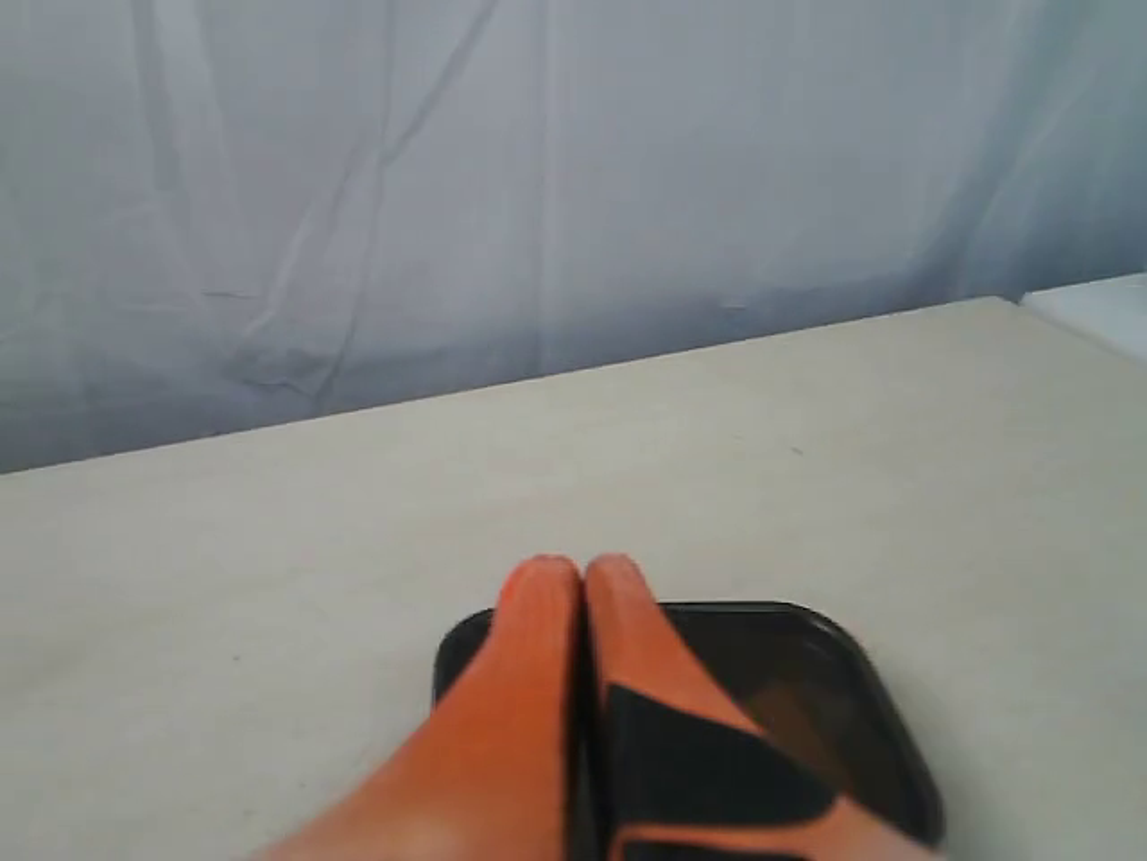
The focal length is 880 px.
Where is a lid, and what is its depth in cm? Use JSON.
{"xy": [841, 691], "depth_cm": 47.1}
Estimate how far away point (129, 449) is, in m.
0.730
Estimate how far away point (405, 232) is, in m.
0.739
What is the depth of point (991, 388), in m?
0.858
